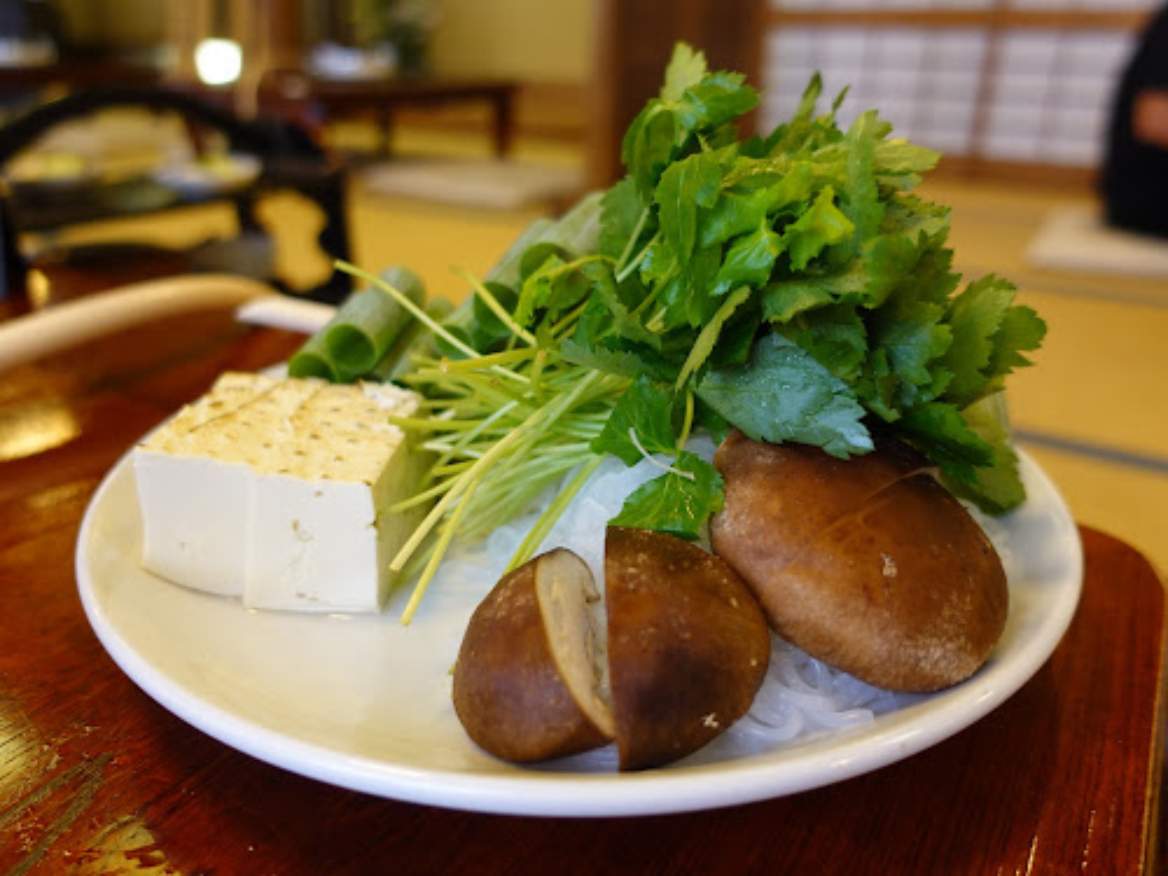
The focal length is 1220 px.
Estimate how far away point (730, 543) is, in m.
0.288
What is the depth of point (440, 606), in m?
0.325
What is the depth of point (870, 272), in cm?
28.0
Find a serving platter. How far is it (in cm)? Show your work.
Pixel: (407, 680)
Opposite edges: (120, 666), (1010, 694)
Size in pixels = √((1010 - 120)² + (694 - 666)²) = 890 px
Real size ≈ 20.3 cm
Depth = focal length × real size / size in pixels = 1220 × 20.3 / 890 = 27.8 cm
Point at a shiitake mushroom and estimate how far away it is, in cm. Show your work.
Pixel: (613, 655)
Opposite edges: (454, 685), (765, 624)
Size in pixels = √((765 - 454)² + (685 - 624)²) = 317 px
Real size ≈ 6.7 cm
Depth = focal length × real size / size in pixels = 1220 × 6.7 / 317 = 25.8 cm
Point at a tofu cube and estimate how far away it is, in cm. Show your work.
Pixel: (279, 494)
Opposite edges: (141, 503), (416, 480)
Size in pixels = √((416 - 141)² + (503 - 480)²) = 276 px
Real size ≈ 7.3 cm
Depth = focal length × real size / size in pixels = 1220 × 7.3 / 276 = 32.3 cm
